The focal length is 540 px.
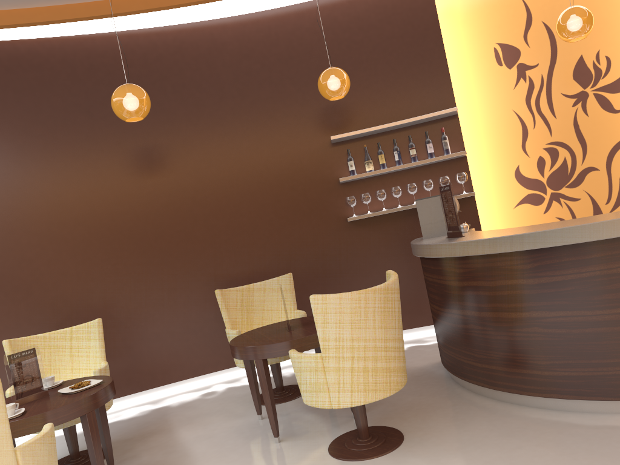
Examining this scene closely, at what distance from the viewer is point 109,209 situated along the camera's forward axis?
5.49 m

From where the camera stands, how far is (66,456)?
4.23 m

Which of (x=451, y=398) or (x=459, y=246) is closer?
(x=459, y=246)

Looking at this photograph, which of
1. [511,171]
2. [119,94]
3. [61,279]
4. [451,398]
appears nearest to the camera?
[451,398]

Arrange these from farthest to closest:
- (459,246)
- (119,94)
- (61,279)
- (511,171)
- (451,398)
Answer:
(511,171)
(61,279)
(119,94)
(451,398)
(459,246)

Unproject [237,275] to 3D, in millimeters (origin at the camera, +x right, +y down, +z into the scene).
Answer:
(-775, 457, 5750)

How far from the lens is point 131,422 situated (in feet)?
15.9

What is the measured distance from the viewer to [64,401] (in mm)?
3154

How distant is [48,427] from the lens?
2674 mm

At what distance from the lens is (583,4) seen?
5689 millimetres

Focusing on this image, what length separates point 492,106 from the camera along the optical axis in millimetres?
6182

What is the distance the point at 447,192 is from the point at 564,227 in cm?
108

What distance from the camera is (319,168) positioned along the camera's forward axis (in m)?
5.84

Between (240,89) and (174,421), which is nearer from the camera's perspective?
(174,421)

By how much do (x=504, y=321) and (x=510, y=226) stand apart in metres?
3.11

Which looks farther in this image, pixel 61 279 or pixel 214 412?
pixel 61 279

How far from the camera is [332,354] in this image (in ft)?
9.79

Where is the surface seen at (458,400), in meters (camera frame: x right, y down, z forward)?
(1.03, 1.17, 3.74)

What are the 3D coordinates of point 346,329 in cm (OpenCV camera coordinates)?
(20, 54, 296)

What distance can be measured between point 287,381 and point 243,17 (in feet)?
12.6

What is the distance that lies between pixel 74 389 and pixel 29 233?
2472mm

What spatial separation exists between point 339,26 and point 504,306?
3.73 m

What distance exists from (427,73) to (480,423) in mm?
3705
